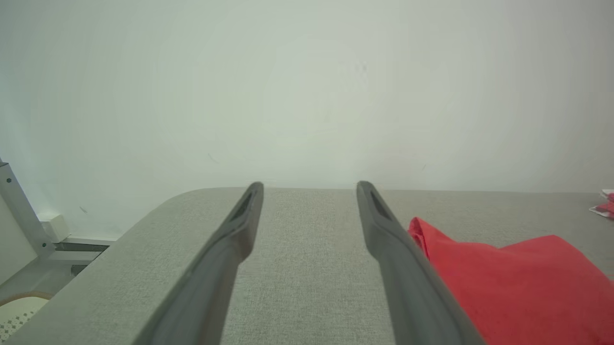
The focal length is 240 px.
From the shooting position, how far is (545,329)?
178mm

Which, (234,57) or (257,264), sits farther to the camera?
(234,57)

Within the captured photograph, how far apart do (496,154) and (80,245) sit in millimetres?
1357

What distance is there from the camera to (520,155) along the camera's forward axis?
2.059ft

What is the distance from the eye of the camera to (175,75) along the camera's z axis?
58.3cm

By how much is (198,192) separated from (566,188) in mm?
1030

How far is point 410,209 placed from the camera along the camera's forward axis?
0.416m

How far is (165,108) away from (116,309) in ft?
1.738

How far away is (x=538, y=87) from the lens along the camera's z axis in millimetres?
562

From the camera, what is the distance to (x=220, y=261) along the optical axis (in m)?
0.071

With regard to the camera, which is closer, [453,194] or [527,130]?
[453,194]

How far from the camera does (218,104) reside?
0.606m

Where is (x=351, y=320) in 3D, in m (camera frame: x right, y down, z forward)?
(0.044, 0.140, 0.233)

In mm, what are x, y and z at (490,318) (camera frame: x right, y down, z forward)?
(158, 118, 193)

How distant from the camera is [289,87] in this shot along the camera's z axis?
22.99 inches

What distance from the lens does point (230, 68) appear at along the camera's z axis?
0.573m

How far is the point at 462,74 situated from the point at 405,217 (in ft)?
1.397

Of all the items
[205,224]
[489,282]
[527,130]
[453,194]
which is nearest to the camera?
[489,282]

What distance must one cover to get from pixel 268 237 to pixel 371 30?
20.30 inches

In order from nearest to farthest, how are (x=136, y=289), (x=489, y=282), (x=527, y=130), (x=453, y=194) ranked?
(x=489, y=282)
(x=136, y=289)
(x=453, y=194)
(x=527, y=130)

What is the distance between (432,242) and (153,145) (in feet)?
2.375

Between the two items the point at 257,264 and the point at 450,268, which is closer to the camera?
the point at 450,268

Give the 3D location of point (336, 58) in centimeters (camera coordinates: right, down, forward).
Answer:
(6.9, -29.8, 55.5)
